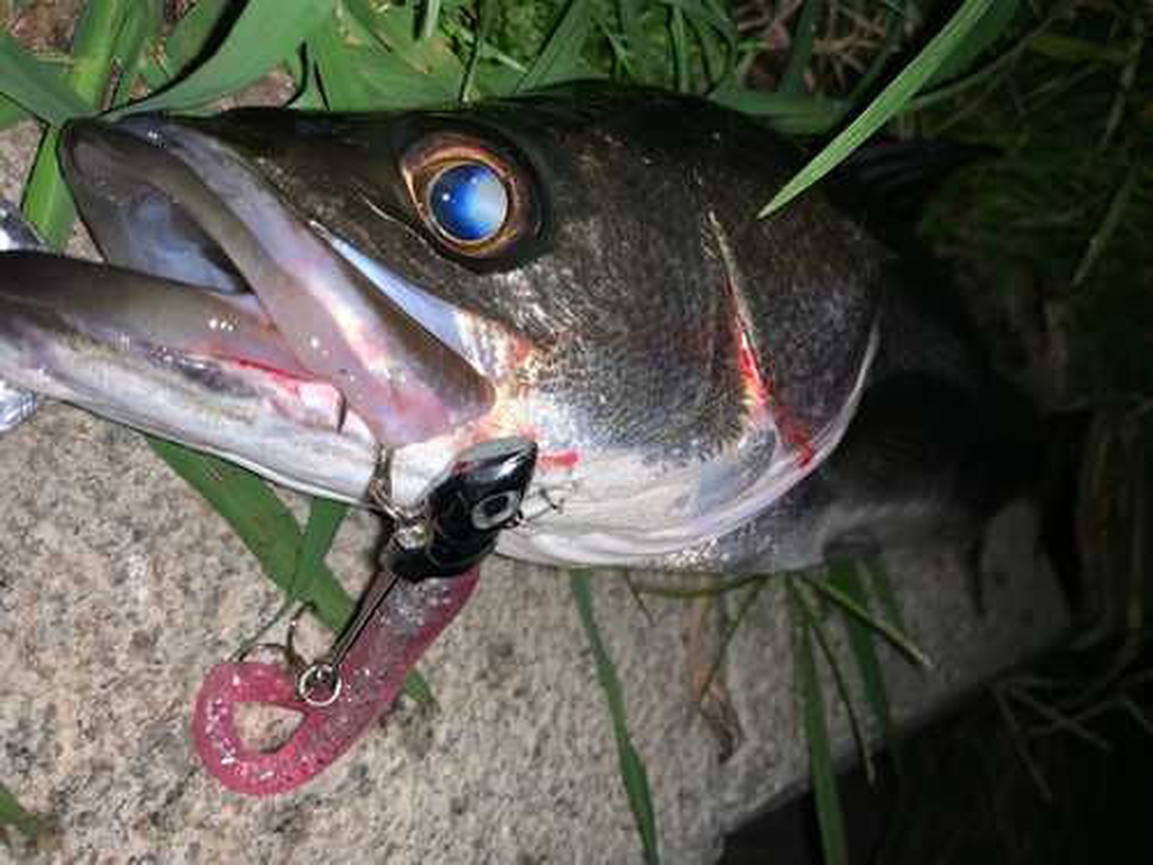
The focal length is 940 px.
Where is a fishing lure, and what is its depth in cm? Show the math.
Position in the image: (374, 633)
Opposite edges: (231, 785), (536, 448)
Span in pixels = √((536 - 231)² + (785 - 448)²) = 455 px
Actual span ≈ 9.3 cm
Depth = focal length · actual span / span in pixels = 940 · 9.3 / 455 = 19.2 cm
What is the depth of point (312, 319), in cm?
13.6
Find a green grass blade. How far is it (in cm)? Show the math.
Position in the image: (268, 536)
Opposite edges: (151, 437), (434, 706)
Span in pixels = √((434 - 151)² + (706 - 437)²) = 390 px
Actual span ≈ 8.6 cm
Depth = focal length · actual span / span in pixels = 940 · 8.6 / 390 = 20.7 cm
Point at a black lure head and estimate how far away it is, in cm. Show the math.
Position in the image: (462, 510)
Opposite edges: (400, 575), (533, 441)
Span in pixels = √((533 - 400)² + (575 - 441)²) = 189 px
Actual span ≈ 3.2 cm
Depth = focal length · actual span / span in pixels = 940 · 3.2 / 189 = 15.9 cm
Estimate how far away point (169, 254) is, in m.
0.16
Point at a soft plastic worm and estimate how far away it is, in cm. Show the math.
Position in the image: (342, 713)
Opposite edges: (210, 769), (478, 573)
Span in pixels = √((478 - 210)² + (769 - 573)²) = 332 px
Actual span ≈ 7.0 cm
Depth = focal length · actual span / span in pixels = 940 · 7.0 / 332 = 19.8 cm
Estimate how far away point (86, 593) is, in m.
0.19
